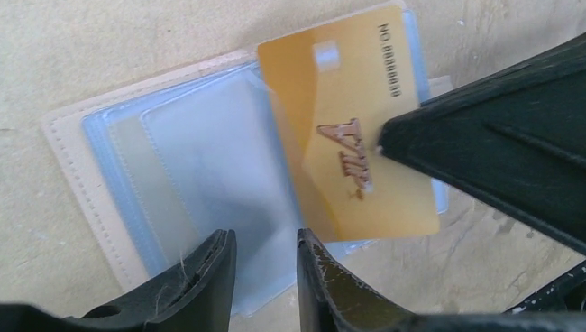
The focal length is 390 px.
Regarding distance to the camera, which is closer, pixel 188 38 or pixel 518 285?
pixel 188 38

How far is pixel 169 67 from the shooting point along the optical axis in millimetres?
147

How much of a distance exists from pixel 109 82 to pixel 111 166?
0.031 m

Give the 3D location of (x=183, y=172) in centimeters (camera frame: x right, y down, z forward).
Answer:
(-4.4, 0.3, 15.3)

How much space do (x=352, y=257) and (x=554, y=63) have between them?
11.9cm

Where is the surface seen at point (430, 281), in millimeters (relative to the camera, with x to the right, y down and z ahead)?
(76, 64, 214)

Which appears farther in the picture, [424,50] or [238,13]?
[424,50]

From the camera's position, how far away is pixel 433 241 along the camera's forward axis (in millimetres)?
211

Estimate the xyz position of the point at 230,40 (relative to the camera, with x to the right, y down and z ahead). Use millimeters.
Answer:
(-25, -50, 155)

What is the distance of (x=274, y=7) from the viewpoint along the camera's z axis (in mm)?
161

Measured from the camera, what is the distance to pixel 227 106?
15.8cm

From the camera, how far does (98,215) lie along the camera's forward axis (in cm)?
14.3

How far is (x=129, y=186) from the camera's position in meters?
0.146

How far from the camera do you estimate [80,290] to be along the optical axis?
143 mm

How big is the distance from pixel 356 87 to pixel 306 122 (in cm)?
2.3

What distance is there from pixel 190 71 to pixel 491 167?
113mm

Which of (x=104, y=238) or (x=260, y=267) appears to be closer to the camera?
(x=104, y=238)

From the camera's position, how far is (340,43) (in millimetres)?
135

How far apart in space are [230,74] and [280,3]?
37 mm

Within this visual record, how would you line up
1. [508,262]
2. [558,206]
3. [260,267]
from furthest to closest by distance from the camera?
[508,262] > [260,267] > [558,206]

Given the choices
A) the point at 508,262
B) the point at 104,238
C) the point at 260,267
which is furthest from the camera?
the point at 508,262

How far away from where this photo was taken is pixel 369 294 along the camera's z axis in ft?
0.275
